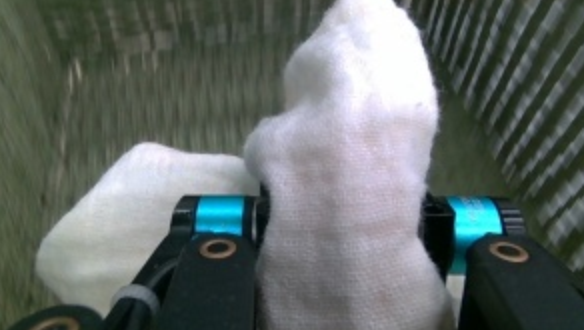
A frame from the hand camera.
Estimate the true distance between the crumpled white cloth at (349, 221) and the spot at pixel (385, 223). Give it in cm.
0.7 centimetres
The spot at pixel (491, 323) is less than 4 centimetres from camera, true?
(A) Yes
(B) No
(B)
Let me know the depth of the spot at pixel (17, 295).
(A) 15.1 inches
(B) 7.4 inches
(B)
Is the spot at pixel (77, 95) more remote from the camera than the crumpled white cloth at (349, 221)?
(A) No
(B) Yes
(B)
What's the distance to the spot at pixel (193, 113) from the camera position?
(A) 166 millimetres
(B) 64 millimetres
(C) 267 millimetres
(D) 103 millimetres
(C)
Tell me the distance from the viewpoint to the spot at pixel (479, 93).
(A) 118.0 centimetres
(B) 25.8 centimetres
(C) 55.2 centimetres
(B)
